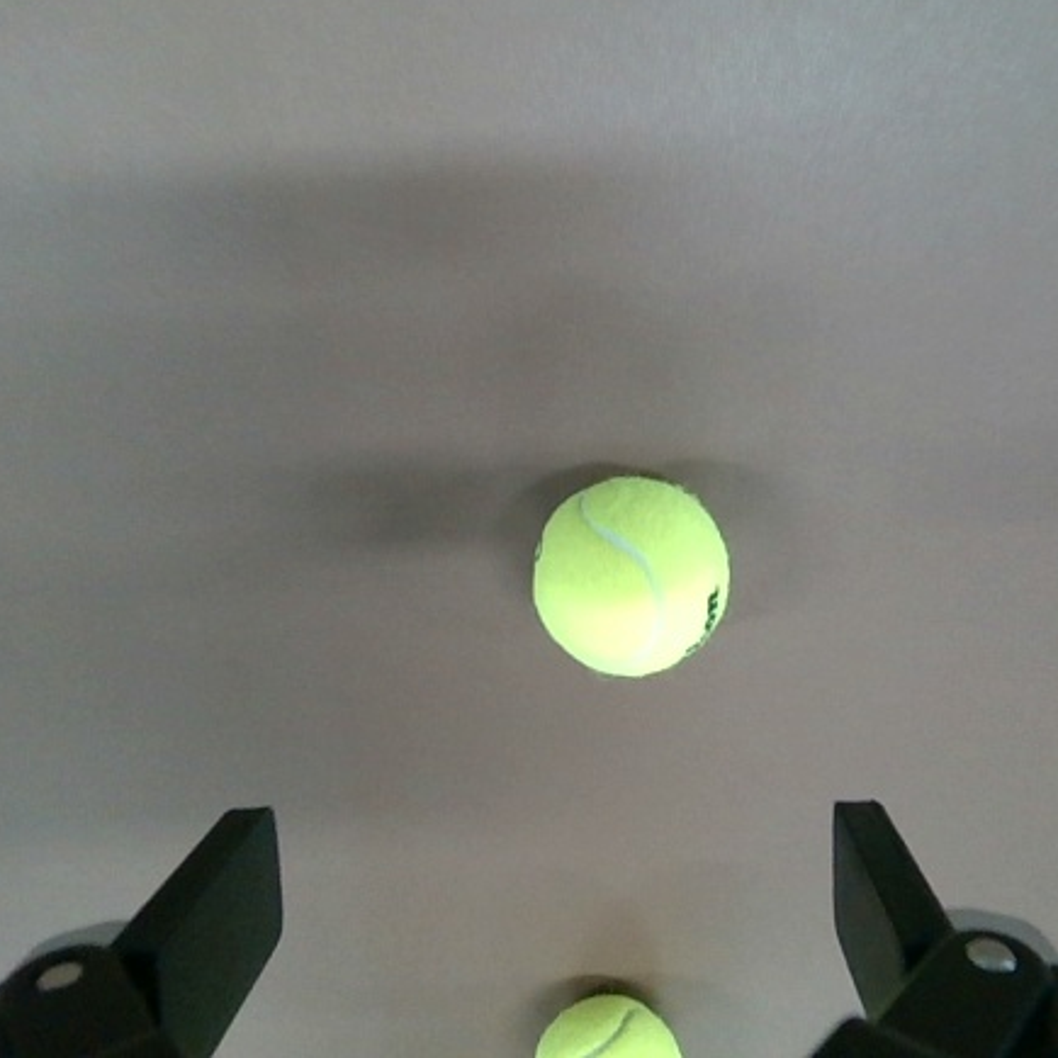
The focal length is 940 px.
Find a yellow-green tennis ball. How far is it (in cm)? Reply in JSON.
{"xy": [631, 577], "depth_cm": 29.8}
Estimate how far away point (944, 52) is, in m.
0.293
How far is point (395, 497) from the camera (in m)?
0.347
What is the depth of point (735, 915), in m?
0.416
